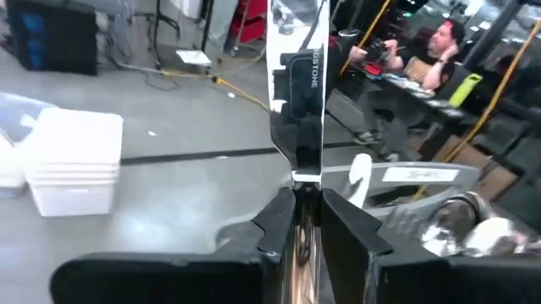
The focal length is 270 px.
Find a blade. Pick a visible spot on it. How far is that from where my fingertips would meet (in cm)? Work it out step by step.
Where the fingertips would meet: pixel (298, 202), depth: about 11.0 cm
Blade: pixel (292, 71), depth: about 9.0 cm
Ahead = object depth - fingertip depth = 9.0 - 11.0 = -2.0 cm
Right of the fingertips: about -0.4 cm
Down from the fingertips: about -4.7 cm
Total distance = sqrt(ahead^2 + right^2 + down^2) = sqrt((-2.0)^2 + (-0.4)^2 + (-4.7)^2) = 5.1 cm
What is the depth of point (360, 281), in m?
0.063
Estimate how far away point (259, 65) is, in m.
3.829
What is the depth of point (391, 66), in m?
2.242
